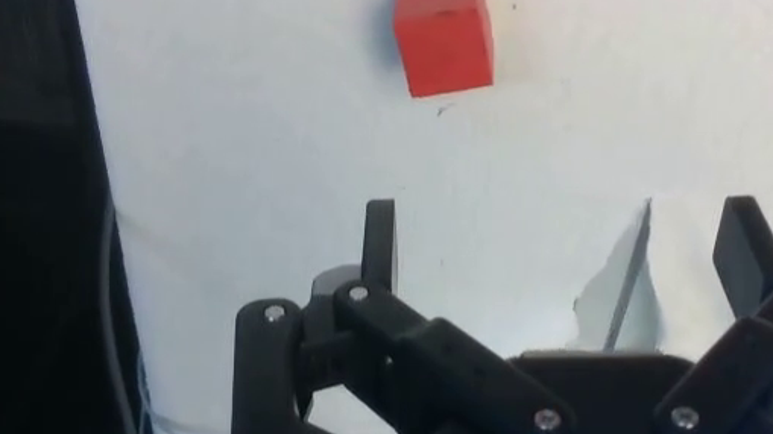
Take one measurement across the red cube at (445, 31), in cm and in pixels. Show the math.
Real span: about 5.2 cm
Opposite edges: (397, 42), (489, 23)
Span in the image = sqrt((489 - 397)^2 + (42 - 23)^2) = 94 px
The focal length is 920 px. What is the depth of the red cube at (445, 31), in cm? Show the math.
Depth = focal length * real span / span in the image = 920 * 5.2 / 94 = 50.9 cm
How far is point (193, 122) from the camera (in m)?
0.620
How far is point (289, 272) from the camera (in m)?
0.705
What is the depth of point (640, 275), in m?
0.682
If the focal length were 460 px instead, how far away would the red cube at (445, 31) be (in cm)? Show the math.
Depth = focal length * real span / span in the image = 460 * 5.2 / 94 = 25.4 cm
